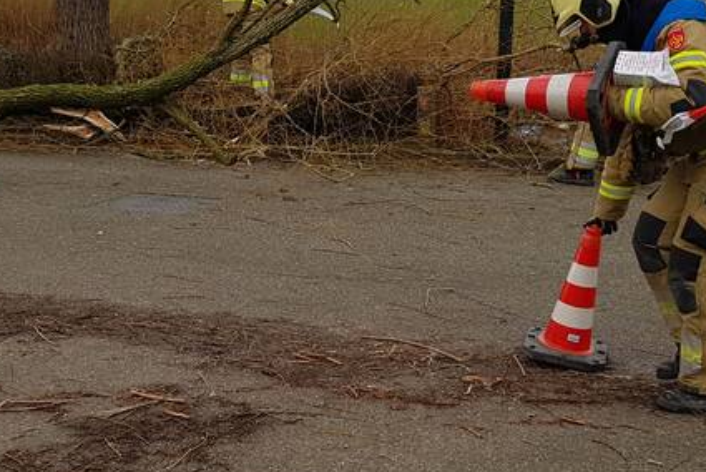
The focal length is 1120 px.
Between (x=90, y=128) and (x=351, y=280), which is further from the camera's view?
(x=90, y=128)

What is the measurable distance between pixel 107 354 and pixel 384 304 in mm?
1537

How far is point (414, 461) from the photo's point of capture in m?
3.95

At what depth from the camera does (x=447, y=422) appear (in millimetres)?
4302

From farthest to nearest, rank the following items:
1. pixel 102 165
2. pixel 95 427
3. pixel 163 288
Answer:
pixel 102 165 → pixel 163 288 → pixel 95 427

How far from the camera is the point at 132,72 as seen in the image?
11187 mm

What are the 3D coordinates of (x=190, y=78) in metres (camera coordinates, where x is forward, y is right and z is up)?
(10.14, -1.49, 1.43)

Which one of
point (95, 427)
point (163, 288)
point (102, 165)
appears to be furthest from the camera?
point (102, 165)

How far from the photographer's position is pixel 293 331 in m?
5.37

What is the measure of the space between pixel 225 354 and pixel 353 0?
22.1 ft

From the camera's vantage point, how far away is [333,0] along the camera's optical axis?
10229 mm

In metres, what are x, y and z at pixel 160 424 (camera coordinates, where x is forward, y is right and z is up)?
(4.20, -0.72, -0.70)

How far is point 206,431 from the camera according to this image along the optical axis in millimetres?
4162

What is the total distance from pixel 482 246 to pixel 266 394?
9.83ft

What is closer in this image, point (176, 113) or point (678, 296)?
point (678, 296)

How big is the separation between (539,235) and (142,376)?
3.66 m

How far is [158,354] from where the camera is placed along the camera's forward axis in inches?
196

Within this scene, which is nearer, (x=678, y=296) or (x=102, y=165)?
(x=678, y=296)

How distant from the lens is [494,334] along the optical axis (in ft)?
17.8

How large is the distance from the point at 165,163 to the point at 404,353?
520 cm

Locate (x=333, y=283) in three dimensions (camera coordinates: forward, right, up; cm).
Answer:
(624, -11, -26)

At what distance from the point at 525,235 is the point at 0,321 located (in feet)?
11.9

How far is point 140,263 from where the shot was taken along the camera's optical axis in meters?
6.54
